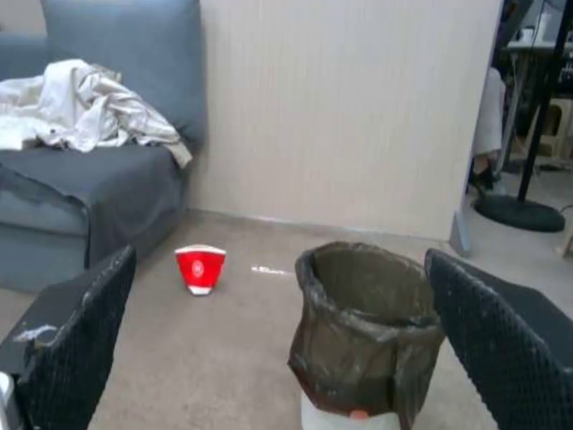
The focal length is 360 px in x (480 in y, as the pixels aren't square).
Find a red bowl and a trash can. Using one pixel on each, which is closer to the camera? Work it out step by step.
Red bowl: pixel (201, 268), depth ≈ 103.3 cm
Trash can: pixel (362, 357), depth ≈ 51.8 cm
Comparison: 51.8 < 103.3
Closer: trash can
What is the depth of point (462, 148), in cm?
138.2
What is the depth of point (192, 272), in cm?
103.1
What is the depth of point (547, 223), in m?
1.671
